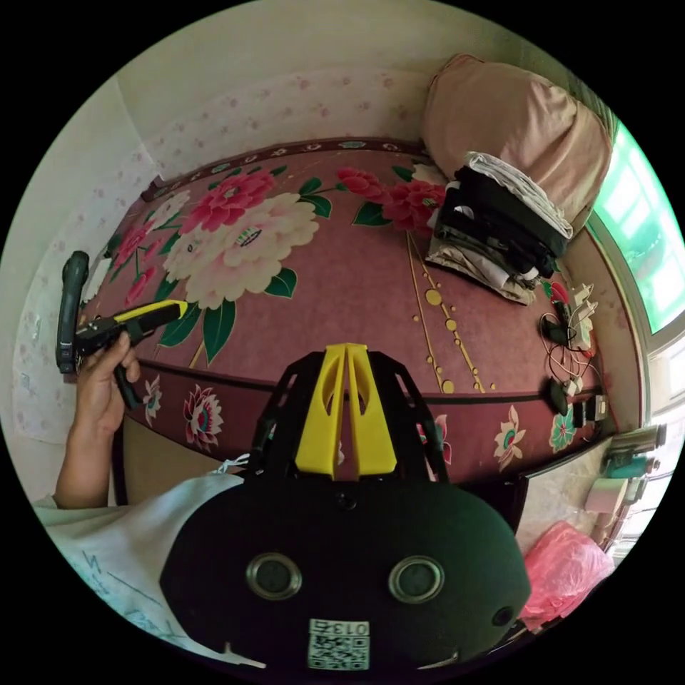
Give me the depth of the spot at pixel <177, 280>.
A) 72.6 centimetres
B) 151.9 centimetres
A)
Now find how far the spot at pixel <270, 232> is from the spot at pixel <467, 339>.
A) 90.6 centimetres
B) 46.1 centimetres
A)
What's the distance to the spot at pixel <486, 282> from the camera position?
A) 29.9 centimetres
B) 60.2 centimetres
B)
What depth would a depth sensor at the camera report for the spot at pixel <467, 339>?
A) 58.7 centimetres
B) 32.7 centimetres
A)
I want to know how far the spot at pixel <416, 336> is from the camera.
A) 36.7 centimetres
B) 97.1 centimetres
C) 59.7 centimetres
D) 157.7 centimetres
C)
Compute the depth of the spot at pixel <496, 464> in camera coordinates.
A) 80.1 centimetres
B) 135.6 centimetres
C) 47.3 centimetres
D) 229.7 centimetres
C)
For this image, determine the depth of the spot at pixel <270, 232>.
A) 24.6 centimetres
B) 77.5 centimetres
C) 52.8 centimetres
D) 36.0 centimetres
B)
